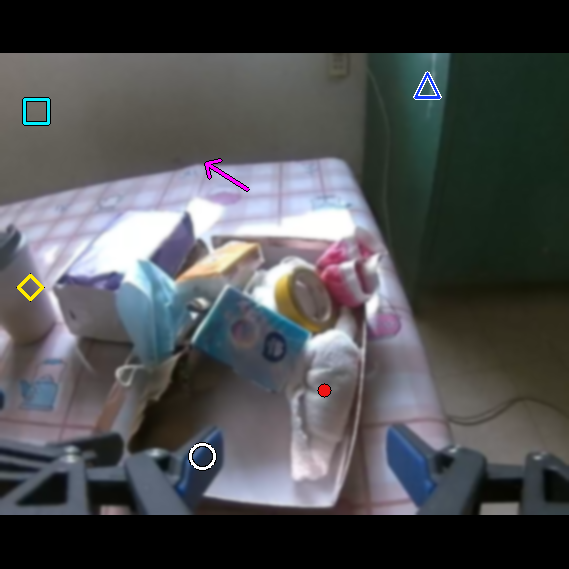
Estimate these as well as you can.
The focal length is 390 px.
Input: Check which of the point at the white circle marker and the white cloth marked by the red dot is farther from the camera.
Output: white cloth marked by the red dot
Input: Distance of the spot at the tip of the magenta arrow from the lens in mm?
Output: 1295
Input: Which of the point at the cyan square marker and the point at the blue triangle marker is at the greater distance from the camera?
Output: point at the cyan square marker
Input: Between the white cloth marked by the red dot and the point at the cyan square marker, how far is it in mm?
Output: 1383
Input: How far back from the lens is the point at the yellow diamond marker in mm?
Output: 350
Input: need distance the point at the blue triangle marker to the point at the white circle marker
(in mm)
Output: 822
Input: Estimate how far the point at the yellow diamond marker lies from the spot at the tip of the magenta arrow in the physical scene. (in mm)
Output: 1032
